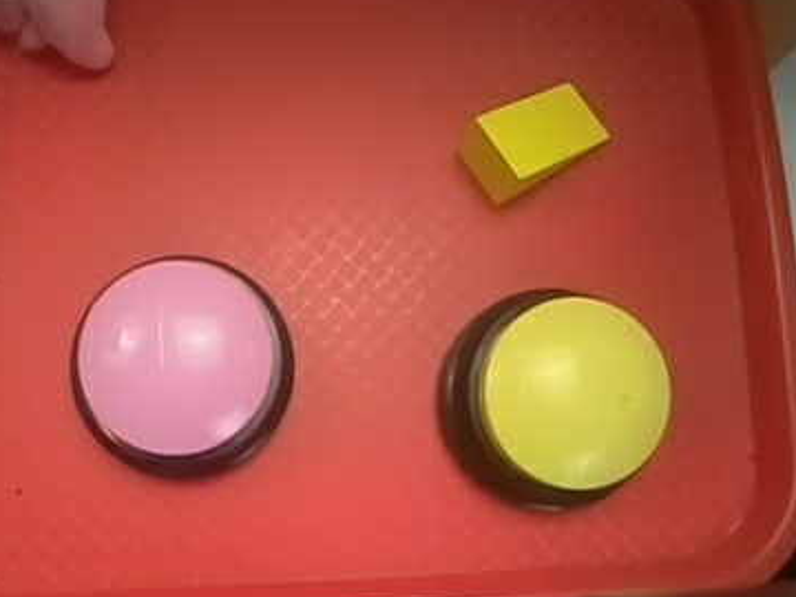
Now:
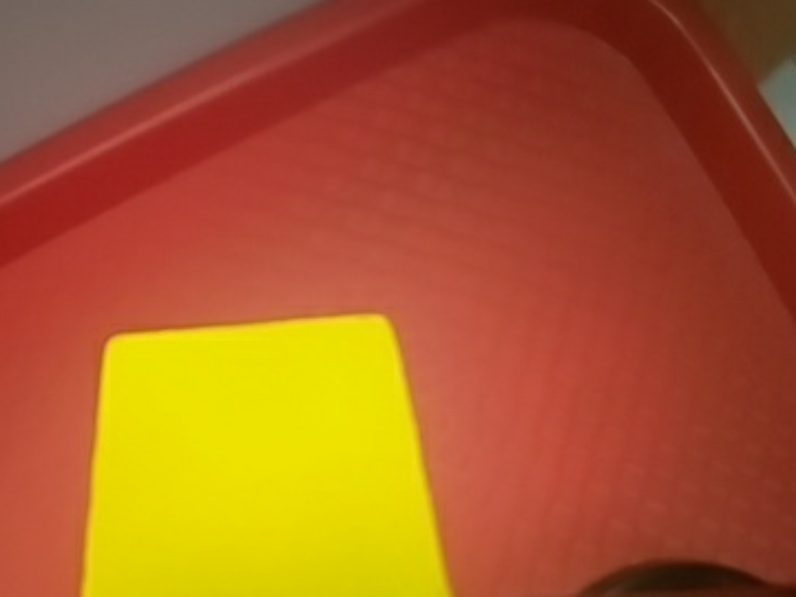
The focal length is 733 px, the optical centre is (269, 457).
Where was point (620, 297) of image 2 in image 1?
[625, 148]
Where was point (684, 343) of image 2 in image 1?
[651, 192]
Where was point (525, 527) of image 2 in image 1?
[505, 247]
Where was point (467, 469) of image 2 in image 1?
[487, 199]
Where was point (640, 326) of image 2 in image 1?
[629, 170]
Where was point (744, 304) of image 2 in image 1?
[699, 188]
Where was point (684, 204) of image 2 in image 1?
[690, 116]
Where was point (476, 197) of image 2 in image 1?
[566, 53]
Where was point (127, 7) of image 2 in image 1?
out of view
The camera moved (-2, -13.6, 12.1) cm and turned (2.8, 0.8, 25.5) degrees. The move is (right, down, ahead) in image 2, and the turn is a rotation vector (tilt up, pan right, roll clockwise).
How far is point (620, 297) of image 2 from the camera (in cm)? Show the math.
In image 1: (625, 148)
Lens distortion: too large to triangulate
Estimated depth ≈ 21.9 cm
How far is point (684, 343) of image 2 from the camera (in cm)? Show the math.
In image 1: (651, 192)
Lens distortion: too large to triangulate
Estimated depth ≈ 21.7 cm
